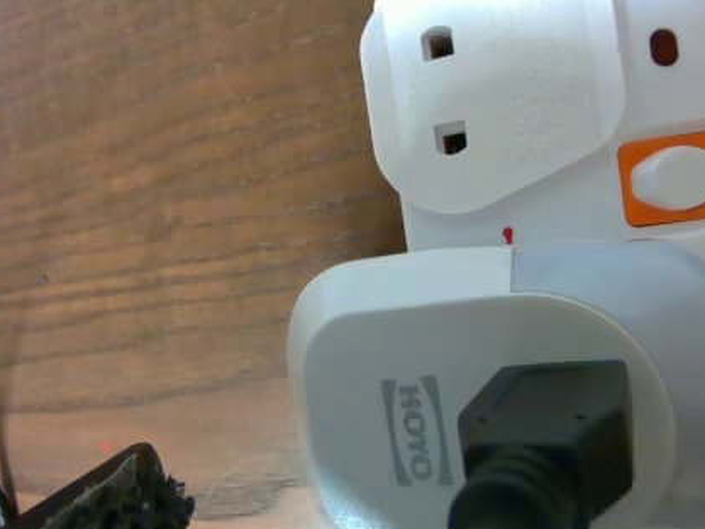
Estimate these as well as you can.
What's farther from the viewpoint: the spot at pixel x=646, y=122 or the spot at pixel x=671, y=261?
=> the spot at pixel x=646, y=122
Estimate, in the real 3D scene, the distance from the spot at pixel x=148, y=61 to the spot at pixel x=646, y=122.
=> 0.137 m
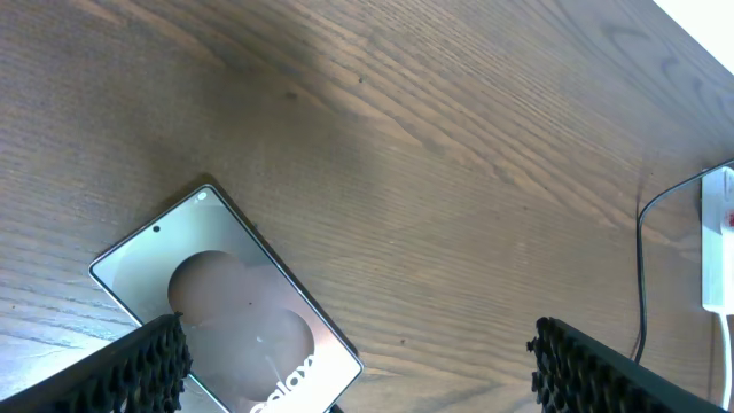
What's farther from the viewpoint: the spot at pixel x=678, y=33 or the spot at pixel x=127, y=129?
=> the spot at pixel x=678, y=33
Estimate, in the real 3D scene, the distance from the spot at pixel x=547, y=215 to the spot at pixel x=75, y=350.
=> 0.390 m
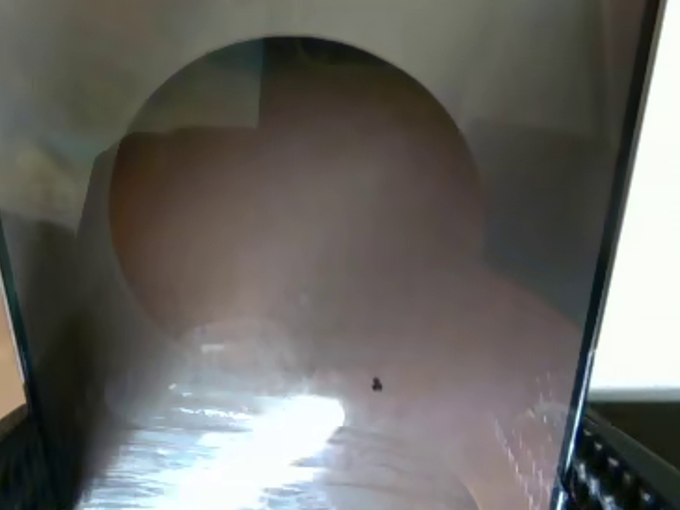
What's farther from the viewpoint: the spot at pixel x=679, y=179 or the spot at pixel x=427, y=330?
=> the spot at pixel x=679, y=179
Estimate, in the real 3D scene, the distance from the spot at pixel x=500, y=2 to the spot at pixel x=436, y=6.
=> 0.007 m
